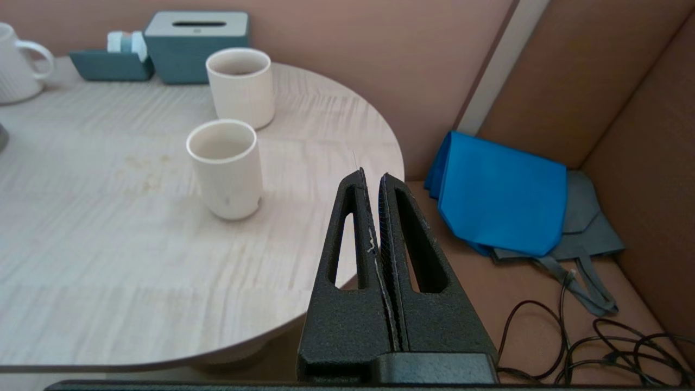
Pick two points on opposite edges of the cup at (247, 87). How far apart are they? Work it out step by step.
Real size: about 9.0 cm
Endpoints: (211, 91), (272, 85)
Apparent size = sqrt((272 - 211)^2 + (91 - 85)^2) = 61 px
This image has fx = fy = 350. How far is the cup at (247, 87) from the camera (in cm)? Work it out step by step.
Depth = focal length * real size / apparent size = 350 * 9.0 / 61 = 51.6 cm
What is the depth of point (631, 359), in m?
0.65
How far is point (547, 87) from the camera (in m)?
0.73
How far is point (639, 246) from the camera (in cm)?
74.4
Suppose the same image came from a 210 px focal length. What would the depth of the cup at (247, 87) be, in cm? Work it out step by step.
Depth = focal length * real size / apparent size = 210 * 9.0 / 61 = 31.0 cm
